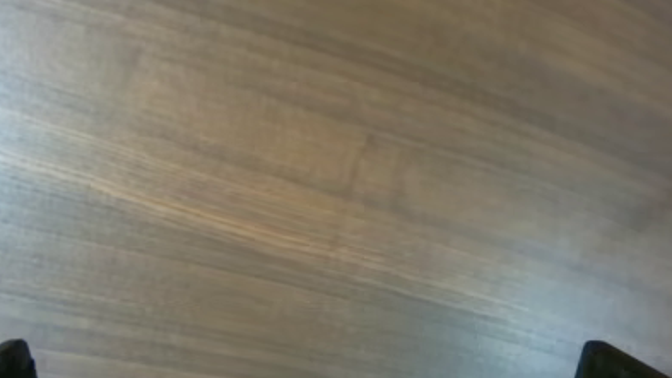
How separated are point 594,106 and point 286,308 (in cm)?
29.7

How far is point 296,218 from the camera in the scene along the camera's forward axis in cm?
37.5

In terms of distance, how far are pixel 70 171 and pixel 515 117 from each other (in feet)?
1.052

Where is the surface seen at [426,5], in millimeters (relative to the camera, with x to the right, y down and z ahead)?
(68, -137, 415)

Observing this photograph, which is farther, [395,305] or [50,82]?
[395,305]

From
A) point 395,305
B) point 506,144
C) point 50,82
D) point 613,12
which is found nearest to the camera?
point 50,82

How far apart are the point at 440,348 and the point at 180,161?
0.732ft

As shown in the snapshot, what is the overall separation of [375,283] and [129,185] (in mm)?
177

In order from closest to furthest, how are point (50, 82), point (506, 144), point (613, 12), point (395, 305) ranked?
point (50, 82) → point (395, 305) → point (506, 144) → point (613, 12)

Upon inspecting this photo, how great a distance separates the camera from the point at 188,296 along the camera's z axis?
35.0cm

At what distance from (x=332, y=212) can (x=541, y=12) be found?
0.782ft

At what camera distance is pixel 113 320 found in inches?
13.18

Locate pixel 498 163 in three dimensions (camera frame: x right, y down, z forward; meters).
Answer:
(0.123, -0.020, 0.426)

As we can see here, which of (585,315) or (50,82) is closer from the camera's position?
(50,82)

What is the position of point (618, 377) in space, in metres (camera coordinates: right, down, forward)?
(0.042, 0.028, 0.085)

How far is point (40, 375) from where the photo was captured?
320 millimetres

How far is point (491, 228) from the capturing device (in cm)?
42.1

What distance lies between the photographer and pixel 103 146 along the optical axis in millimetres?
338

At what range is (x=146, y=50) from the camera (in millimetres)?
350

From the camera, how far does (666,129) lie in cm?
48.0

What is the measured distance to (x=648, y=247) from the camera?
467 millimetres

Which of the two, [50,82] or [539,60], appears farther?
[539,60]

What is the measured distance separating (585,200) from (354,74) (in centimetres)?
21.4
